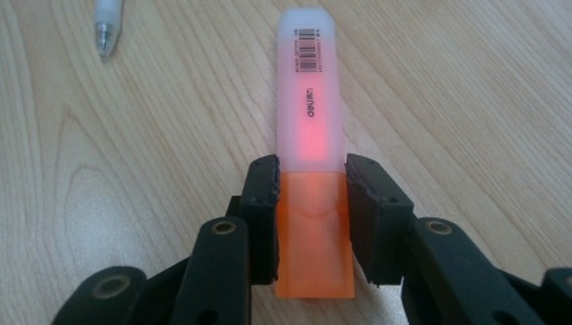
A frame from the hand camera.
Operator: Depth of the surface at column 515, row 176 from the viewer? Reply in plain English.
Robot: Approximately 114 mm.
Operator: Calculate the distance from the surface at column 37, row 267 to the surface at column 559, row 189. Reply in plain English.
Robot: Around 196 mm.
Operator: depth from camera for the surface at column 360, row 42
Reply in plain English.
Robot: Around 140 mm.
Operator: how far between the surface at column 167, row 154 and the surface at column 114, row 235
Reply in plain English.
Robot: Estimated: 36 mm.
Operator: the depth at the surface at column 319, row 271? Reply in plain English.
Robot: 74 mm, roughly.
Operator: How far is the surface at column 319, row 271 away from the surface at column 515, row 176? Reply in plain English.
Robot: roughly 92 mm
